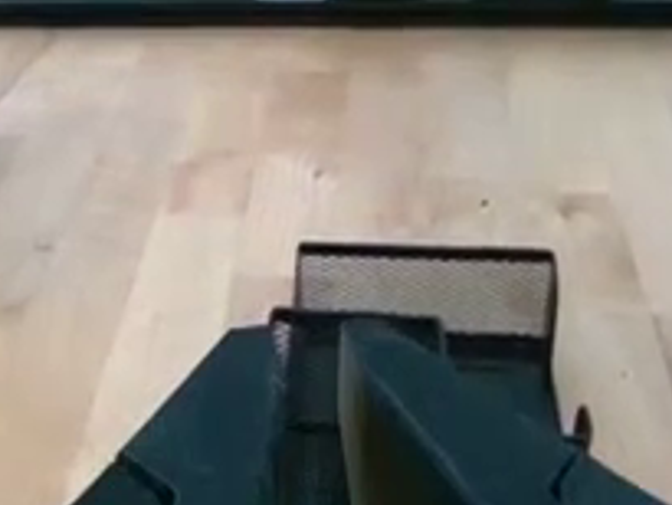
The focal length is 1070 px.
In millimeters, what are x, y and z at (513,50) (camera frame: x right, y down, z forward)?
(112, -132, 702)

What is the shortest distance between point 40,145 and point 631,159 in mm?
332

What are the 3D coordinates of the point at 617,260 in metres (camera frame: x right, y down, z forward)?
(0.130, 0.003, 0.519)

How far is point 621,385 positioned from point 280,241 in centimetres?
17.3

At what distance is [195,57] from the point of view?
699mm

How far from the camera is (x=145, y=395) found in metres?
0.444

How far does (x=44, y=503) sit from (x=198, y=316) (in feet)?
0.389

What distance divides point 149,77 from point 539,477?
63.1cm

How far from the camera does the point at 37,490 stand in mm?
402

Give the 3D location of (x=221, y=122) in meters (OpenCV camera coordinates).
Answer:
(-0.070, -0.077, 0.628)

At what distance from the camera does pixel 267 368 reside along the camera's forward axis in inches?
3.71

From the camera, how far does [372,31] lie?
28.70 inches

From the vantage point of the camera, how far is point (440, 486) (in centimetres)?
7.7

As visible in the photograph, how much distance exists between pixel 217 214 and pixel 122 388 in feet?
0.436

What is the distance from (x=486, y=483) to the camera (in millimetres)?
74

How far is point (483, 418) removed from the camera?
8.5 centimetres

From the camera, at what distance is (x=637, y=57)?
2.263 ft
